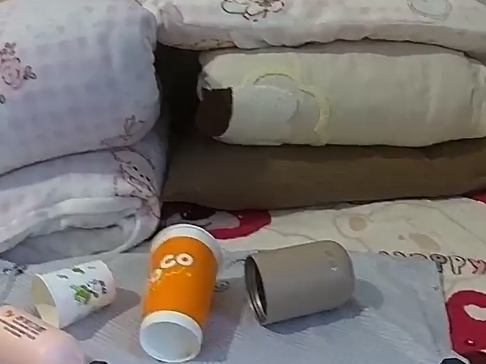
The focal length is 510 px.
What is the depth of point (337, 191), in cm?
81.3
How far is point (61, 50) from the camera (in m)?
0.562
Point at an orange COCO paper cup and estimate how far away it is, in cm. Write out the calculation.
Pixel: (185, 255)
Edges: (146, 289), (212, 297)
Size in the image = √((212 - 146)² + (297 - 289)²) = 66 px
Real size ≈ 6.7 cm
Depth = focal length · real size / size in the image = 510 · 6.7 / 66 = 51.8 cm
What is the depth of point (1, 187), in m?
0.634
